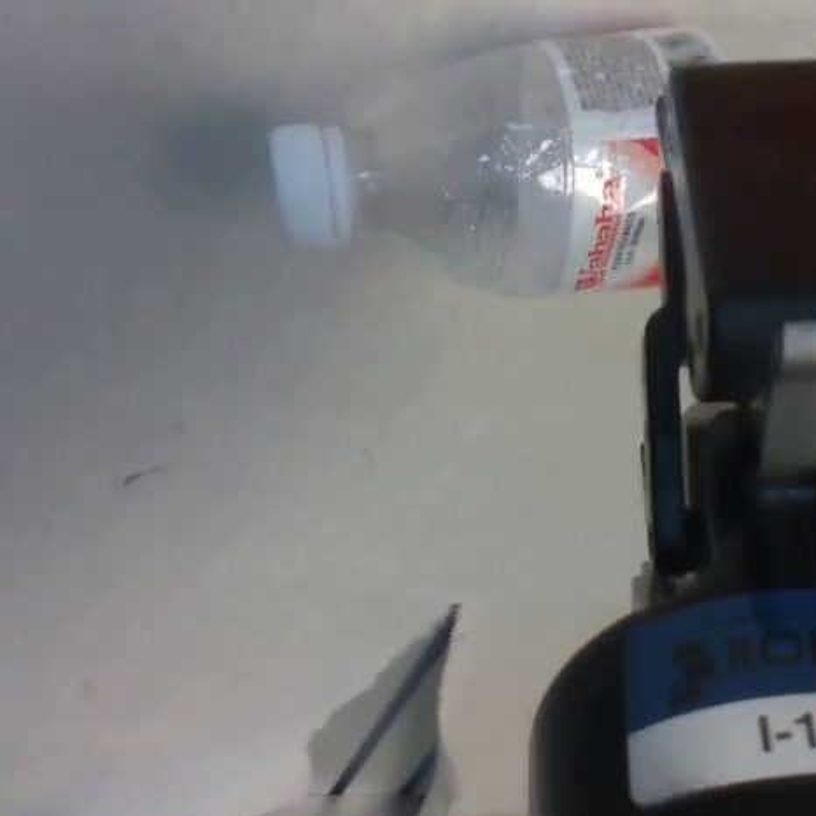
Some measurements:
In a left-right flipped copy of this picture, which side would the bottle at (519, 165) be on relative to the white cap at (317, 191), right or left?
A. right B. left
-> B. left
Suppose the white cap at (317, 191) gets packed so it sits right over the bottle at (519, 165). In the photo, does the white cap at (317, 191) move right or left?
A. left B. right
-> B. right
